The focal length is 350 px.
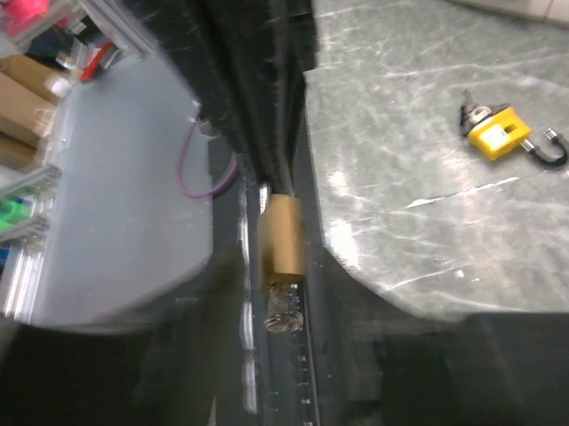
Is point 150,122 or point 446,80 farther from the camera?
point 150,122

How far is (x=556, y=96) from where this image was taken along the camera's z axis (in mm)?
369

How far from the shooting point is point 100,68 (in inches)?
31.72

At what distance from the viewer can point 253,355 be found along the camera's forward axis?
0.40m

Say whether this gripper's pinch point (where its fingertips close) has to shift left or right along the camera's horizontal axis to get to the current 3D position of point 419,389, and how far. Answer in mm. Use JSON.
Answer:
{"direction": "right", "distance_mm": 19}

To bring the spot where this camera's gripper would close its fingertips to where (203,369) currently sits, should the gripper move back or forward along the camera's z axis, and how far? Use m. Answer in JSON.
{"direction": "back", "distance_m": 0.067}

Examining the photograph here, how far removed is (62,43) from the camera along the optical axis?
45.19 inches

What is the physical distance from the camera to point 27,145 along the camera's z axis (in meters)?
2.09

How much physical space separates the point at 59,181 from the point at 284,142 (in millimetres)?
731

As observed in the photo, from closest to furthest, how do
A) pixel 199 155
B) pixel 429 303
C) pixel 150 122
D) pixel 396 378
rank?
pixel 396 378
pixel 429 303
pixel 199 155
pixel 150 122

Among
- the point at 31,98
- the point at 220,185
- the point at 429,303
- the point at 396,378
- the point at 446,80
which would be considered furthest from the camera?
the point at 31,98

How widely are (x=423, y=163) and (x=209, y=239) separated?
29.6 cm

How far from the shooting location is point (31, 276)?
0.64 meters

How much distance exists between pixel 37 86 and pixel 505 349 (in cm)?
261.7

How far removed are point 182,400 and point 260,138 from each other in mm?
112

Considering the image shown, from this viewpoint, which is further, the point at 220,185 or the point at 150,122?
the point at 150,122

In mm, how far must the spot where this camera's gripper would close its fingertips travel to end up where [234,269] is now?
29

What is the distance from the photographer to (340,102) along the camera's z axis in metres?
0.49

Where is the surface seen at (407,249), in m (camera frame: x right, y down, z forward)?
(0.125, 0.041, 0.374)

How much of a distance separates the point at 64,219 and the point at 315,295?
0.53m

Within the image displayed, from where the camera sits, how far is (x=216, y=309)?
0.10 meters

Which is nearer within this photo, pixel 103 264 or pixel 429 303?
pixel 429 303

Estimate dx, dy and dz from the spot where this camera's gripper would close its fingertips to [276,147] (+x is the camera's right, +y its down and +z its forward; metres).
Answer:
(-0.001, -0.048, 0.012)

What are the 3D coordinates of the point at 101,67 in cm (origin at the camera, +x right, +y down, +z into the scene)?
(-44.2, -33.5, 80.8)

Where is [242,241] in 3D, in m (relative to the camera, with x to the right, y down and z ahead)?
(-0.065, 0.040, 0.462)

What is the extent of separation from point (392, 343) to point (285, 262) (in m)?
0.09

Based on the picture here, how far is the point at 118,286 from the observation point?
530 millimetres
